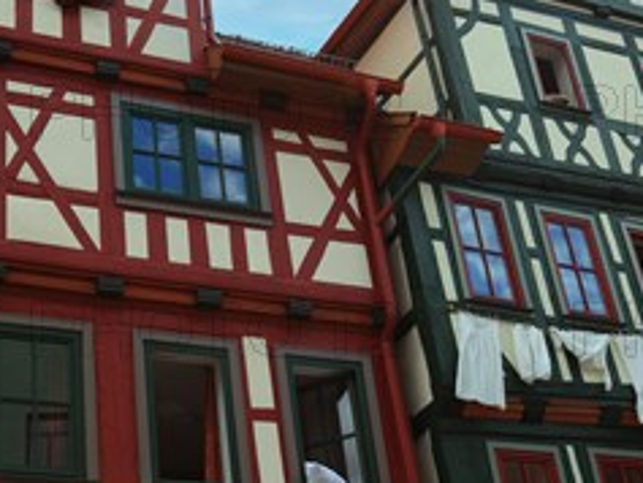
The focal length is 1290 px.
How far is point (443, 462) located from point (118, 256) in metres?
4.29

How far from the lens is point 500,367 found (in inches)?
598

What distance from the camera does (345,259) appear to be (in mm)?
15610

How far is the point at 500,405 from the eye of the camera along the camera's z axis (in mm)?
14958

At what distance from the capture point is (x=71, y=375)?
43.0ft

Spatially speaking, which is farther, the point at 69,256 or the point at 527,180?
the point at 527,180

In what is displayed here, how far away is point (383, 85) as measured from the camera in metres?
16.7

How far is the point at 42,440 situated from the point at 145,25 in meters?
5.75

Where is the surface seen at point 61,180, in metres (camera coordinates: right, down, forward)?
(-2.88, -0.68, 14.19)

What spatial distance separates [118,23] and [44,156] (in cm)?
236

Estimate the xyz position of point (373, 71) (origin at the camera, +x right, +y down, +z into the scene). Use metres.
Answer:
(0.80, -2.65, 20.04)

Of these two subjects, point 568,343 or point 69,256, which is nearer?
point 69,256

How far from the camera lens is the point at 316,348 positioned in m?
14.7

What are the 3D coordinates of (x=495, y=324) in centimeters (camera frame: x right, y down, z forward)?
(208, 99, 1558)

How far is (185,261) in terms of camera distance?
14.4 metres

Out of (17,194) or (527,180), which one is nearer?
(17,194)

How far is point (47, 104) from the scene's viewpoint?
14.7m

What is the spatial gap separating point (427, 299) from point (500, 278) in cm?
145

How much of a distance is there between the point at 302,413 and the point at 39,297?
155 inches

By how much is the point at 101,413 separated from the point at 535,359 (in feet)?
18.1

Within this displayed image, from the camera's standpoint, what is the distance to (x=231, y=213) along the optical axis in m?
15.1
